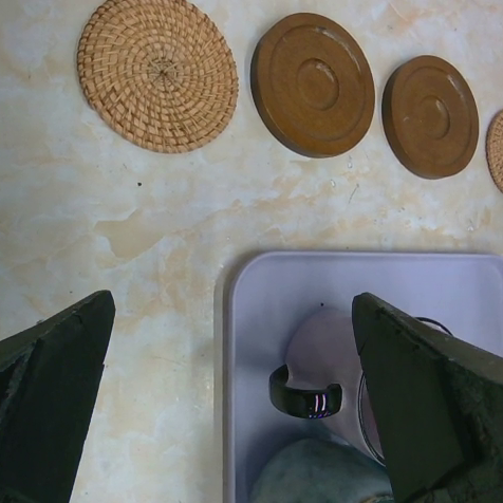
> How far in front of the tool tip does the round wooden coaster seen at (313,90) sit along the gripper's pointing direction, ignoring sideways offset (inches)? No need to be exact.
roughly 8 inches
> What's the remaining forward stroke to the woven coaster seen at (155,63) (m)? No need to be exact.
roughly 0.18 metres
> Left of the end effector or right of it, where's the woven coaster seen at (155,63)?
left
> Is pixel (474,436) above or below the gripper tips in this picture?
below
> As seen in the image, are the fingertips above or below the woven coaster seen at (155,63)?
below
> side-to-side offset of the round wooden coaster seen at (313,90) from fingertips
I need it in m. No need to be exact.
0.06 metres right
